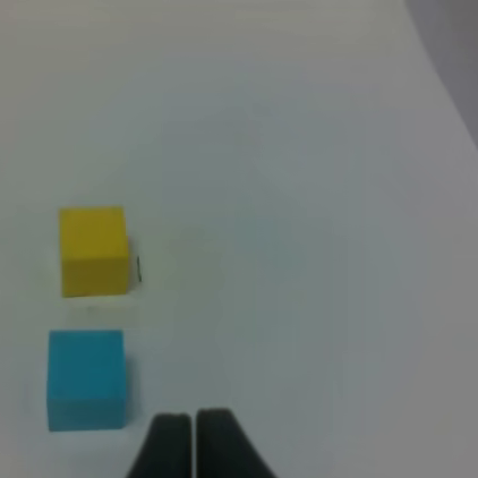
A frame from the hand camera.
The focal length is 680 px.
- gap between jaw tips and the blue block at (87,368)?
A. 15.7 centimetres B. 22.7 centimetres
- B. 22.7 centimetres
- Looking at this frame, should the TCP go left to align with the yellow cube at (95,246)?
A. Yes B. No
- A. Yes
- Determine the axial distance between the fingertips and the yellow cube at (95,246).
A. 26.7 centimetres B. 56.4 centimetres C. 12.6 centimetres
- A. 26.7 centimetres
